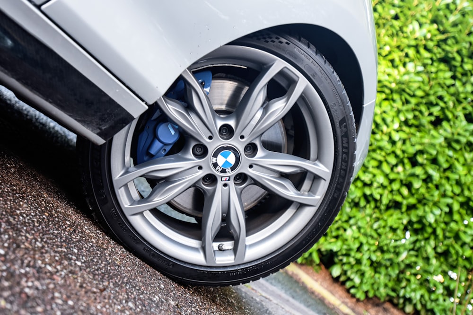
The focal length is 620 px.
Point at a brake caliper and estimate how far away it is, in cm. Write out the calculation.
Position in the image: (162, 125)
Endpoints: (138, 163), (204, 71)
Size in the image = √((204 - 138)² + (163 - 71)²) = 113 px
Actual size ≈ 25.2 cm
Depth = focal length · actual size / size in the image = 620 · 25.2 / 113 = 138.3 cm
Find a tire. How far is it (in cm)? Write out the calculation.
Position in the image: (240, 187)
Endpoints: (119, 242), (342, 87)
Size in the image = √((342 - 119)² + (242 - 87)²) = 272 px
Actual size ≈ 60.2 cm
Depth = focal length · actual size / size in the image = 620 · 60.2 / 272 = 137.2 cm
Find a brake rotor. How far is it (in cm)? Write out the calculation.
Position in the image: (270, 141)
Endpoints: (201, 216), (247, 84)
Size in the image = √((247 - 201)² + (216 - 84)²) = 140 px
Actual size ≈ 34.2 cm
Depth = focal length · actual size / size in the image = 620 · 34.2 / 140 = 151.5 cm
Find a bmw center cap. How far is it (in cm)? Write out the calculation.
Position in the image: (225, 159)
Endpoints: (222, 179), (232, 145)
Size in the image = √((232 - 222)² + (179 - 145)²) = 35 px
Actual size ≈ 7.6 cm
Depth = focal length · actual size / size in the image = 620 · 7.6 / 35 = 134.6 cm
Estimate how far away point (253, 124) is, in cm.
132.8
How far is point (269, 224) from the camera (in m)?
1.439
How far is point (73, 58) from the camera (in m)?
1.115
